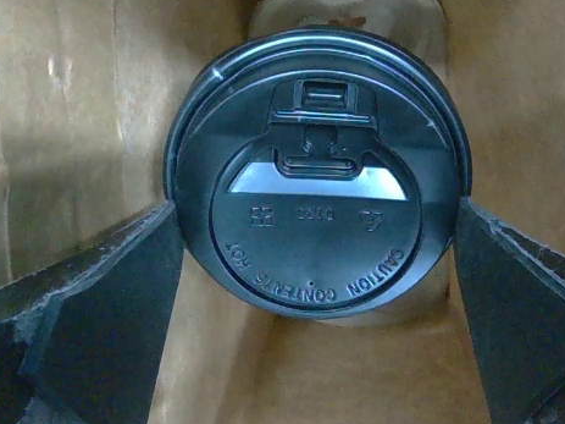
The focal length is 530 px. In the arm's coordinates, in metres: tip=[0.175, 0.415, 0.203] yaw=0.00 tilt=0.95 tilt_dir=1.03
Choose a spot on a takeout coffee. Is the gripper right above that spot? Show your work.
Takeout coffee: at (317, 190)
Spot straight below the gripper: (317, 213)
Error right in the picture ≈ -0.013 m
Error up in the picture ≈ 0.011 m
Picture right, in the arm's axes = (cos(yaw), sin(yaw)) = (cos(0.00), sin(0.00)) = (1.000, 0.000)
Picture up, in the arm's axes = (-sin(yaw), cos(yaw)) = (0.000, 1.000)
Move = error right · picture right + error up · picture up = -0.013 · (1.000, 0.000) + 0.011 · (0.000, 1.000) = (-0.013, 0.011) m
Target = tip + move = (0.175, 0.415) + (-0.013, 0.011) = (0.162, 0.426) m
Distance to move = √((-0.013)² + 0.011²) = 0.017 m
Lined up (within 0.02 m)? 0.017 < 0.02, so yes
